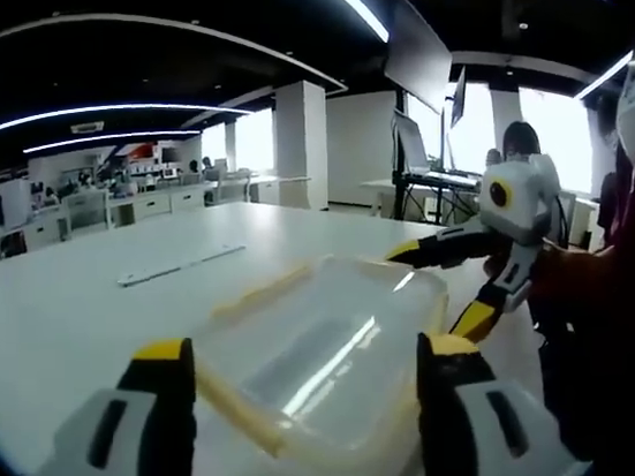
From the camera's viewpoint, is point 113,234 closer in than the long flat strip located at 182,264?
no

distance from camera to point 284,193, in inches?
170.0 in

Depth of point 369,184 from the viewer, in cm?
216.4 cm

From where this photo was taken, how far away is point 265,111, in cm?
519.8 cm

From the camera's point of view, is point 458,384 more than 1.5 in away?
yes

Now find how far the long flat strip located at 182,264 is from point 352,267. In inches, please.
14.0 in

